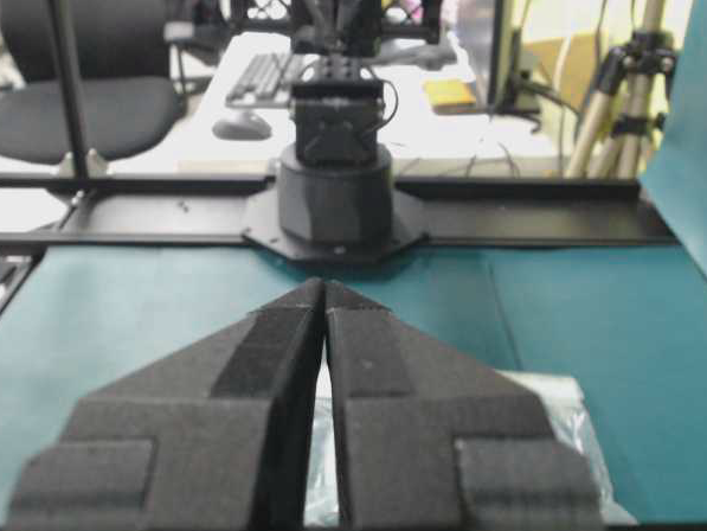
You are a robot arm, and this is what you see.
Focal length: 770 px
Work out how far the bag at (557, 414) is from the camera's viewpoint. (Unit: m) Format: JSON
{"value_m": 0.081}
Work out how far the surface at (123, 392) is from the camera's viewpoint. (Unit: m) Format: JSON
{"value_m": 0.092}
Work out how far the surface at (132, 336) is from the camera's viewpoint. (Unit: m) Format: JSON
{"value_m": 0.635}
